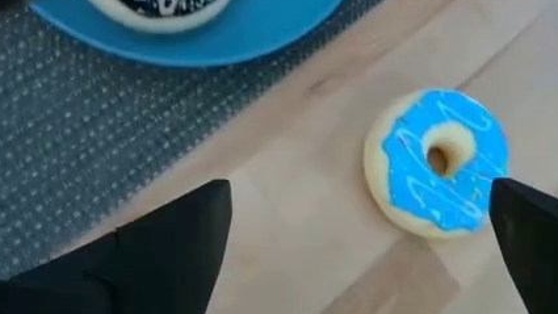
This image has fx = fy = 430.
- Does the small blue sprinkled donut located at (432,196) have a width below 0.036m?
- no
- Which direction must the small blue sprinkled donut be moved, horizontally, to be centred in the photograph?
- left
